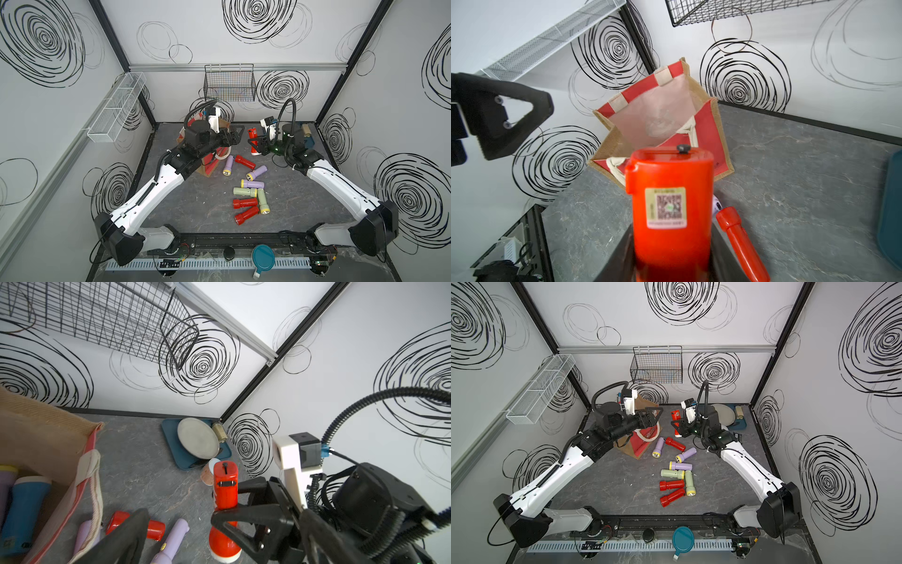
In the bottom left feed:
distance, fingertips to the red flashlight at pixel (x=225, y=484) (inches): 3.2
